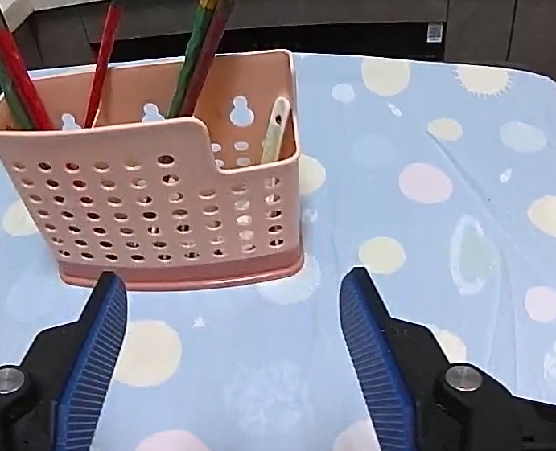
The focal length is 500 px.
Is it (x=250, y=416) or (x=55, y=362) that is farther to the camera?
(x=250, y=416)

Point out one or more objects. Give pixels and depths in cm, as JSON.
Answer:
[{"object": "pale spoon", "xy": [275, 127], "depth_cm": 31.5}]

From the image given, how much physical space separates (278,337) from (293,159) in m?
0.12

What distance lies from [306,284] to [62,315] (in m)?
0.18

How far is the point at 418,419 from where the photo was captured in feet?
0.26

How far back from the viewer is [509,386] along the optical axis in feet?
0.92

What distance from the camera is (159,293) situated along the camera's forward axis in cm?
34.7

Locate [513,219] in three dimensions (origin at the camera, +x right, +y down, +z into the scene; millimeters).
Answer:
(189, 0, 369)

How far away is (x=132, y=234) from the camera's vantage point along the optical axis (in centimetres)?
30.9

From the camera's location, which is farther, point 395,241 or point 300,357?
point 395,241

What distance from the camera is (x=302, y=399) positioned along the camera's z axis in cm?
29.0

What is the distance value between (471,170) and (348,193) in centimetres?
11.3

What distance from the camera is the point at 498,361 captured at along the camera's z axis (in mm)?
293

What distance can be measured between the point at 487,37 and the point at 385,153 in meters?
0.46

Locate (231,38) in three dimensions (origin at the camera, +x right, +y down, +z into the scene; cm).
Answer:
(-7.1, -29.2, 74.5)

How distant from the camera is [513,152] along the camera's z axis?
16.56 inches

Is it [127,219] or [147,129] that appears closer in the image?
[147,129]

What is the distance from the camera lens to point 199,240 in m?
0.32
